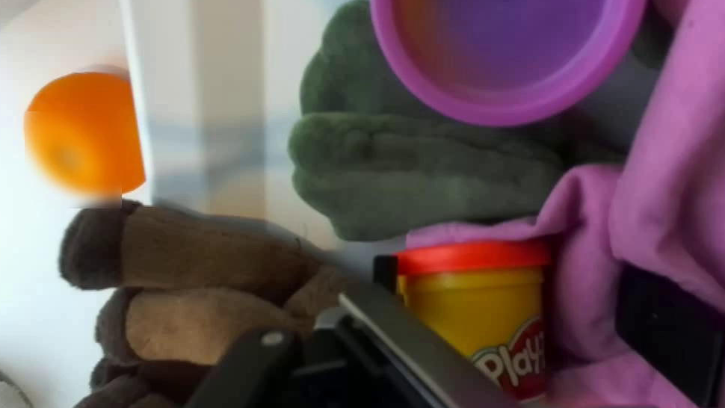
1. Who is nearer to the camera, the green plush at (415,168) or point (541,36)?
Should be point (541,36).
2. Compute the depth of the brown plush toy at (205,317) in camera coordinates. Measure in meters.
It's 0.187 m away.
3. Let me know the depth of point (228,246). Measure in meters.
Looks like 0.199 m.
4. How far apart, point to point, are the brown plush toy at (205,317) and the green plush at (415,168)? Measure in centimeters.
Best guess: 8.8 cm.
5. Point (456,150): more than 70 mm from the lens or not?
Yes
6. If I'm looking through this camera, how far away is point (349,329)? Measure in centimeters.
11.6 cm, roughly.
